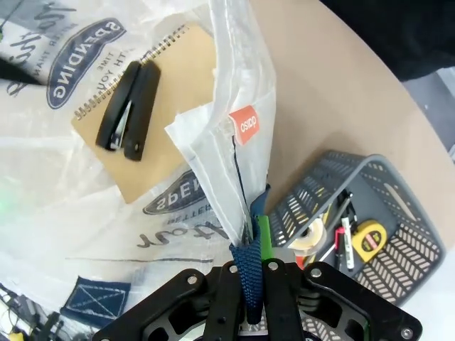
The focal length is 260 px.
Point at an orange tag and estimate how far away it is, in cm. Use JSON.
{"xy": [245, 118], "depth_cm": 12.9}
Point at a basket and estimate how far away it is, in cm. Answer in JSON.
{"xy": [411, 255], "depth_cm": 30.3}
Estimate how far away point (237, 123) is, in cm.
12.4
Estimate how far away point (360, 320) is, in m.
0.07
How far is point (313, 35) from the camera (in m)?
0.33
